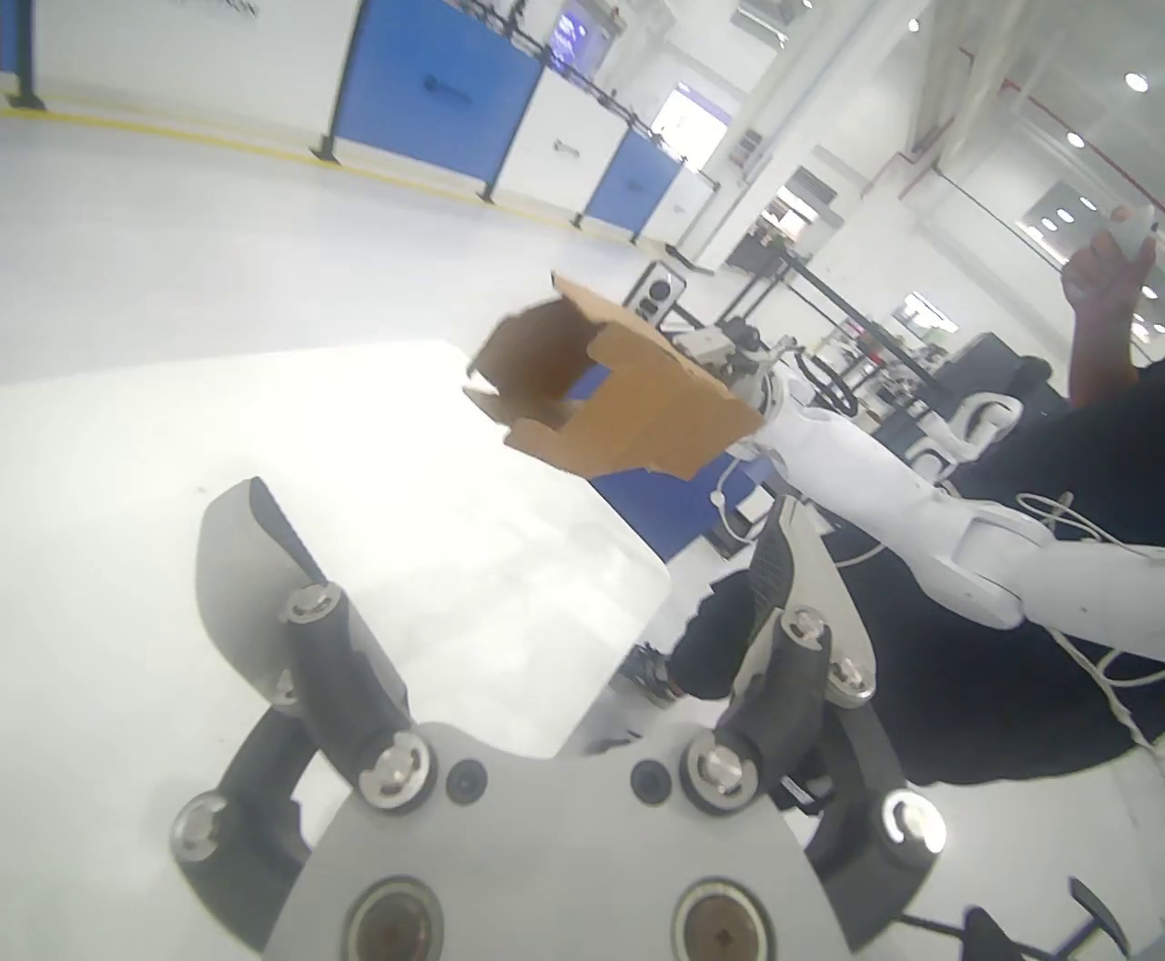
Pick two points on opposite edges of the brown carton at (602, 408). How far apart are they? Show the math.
Actual span ≈ 8.2 cm
Edge pixels: (555, 466), (661, 336)
Span in the image = √((661 − 555)² + (466 − 336)²) = 168 px
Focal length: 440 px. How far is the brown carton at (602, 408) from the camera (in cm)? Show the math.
Depth = focal length × actual span ÷ span in the image = 440 × 8.2 ÷ 168 = 21.5 cm
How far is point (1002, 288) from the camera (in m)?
4.93
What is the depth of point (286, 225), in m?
2.01
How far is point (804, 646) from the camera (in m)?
0.08
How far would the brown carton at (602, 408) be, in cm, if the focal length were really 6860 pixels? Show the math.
Depth = focal length × actual span ÷ span in the image = 6860 × 8.2 ÷ 168 = 334.8 cm
